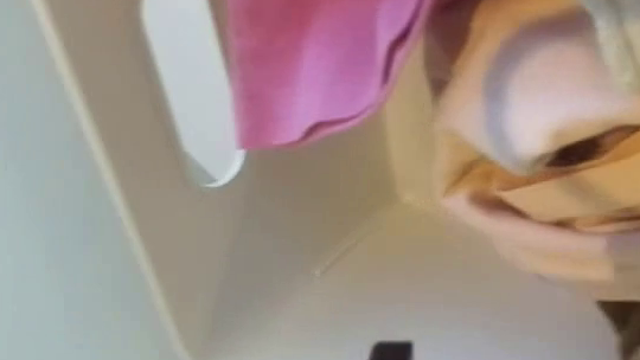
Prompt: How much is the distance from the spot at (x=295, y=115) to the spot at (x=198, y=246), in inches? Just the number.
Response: 5.4

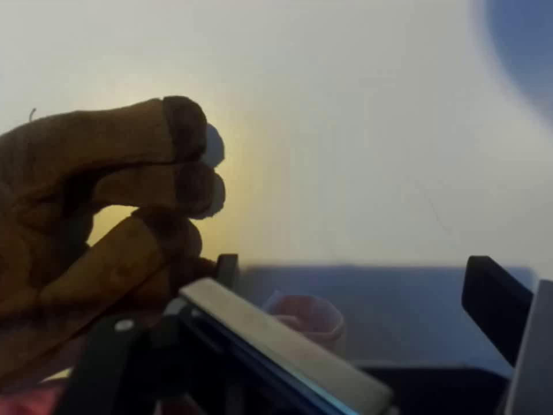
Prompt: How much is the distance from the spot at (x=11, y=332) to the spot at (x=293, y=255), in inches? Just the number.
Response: 5.1

